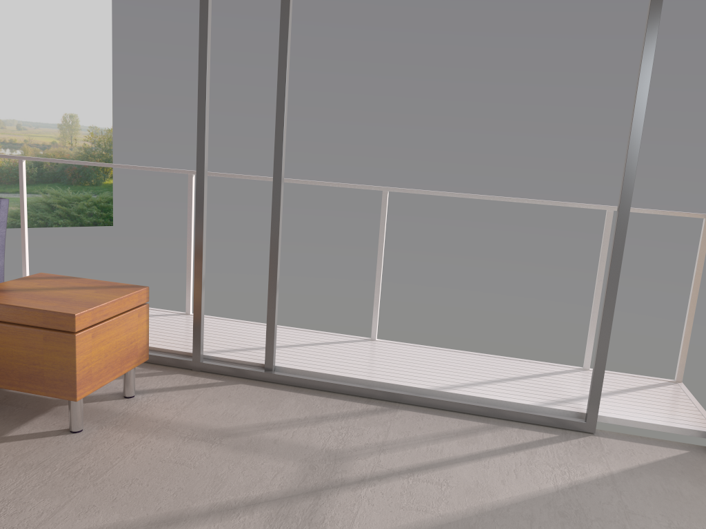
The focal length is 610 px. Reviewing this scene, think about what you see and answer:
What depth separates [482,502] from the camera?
238cm

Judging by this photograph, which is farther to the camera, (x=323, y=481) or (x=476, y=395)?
(x=476, y=395)

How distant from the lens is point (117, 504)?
220 centimetres

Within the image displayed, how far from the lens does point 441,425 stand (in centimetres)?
303

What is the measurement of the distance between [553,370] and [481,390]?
65cm

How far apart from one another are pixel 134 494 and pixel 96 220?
73.9 feet

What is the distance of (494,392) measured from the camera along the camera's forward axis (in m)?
3.30

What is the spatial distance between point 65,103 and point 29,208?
388cm

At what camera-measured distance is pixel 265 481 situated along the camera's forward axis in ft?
7.93

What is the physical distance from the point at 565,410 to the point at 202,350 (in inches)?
78.5

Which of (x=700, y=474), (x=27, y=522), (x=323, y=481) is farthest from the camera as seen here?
(x=700, y=474)

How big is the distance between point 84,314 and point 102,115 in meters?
22.0

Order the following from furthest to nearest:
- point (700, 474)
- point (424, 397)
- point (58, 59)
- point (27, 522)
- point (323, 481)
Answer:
point (58, 59)
point (424, 397)
point (700, 474)
point (323, 481)
point (27, 522)

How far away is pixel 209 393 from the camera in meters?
3.21

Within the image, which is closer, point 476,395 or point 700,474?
point 700,474

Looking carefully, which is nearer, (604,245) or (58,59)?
(604,245)

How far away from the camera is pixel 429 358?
3.76 meters

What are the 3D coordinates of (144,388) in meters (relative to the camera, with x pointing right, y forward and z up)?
(-1.09, 3.21, -0.65)

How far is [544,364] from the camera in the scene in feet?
12.4

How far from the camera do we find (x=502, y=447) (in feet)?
9.33

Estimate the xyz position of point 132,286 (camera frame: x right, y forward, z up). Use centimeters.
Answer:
(-110, 304, -11)

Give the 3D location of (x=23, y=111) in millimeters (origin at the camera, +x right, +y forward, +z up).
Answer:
(-11181, 20723, 5176)

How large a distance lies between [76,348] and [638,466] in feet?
8.23
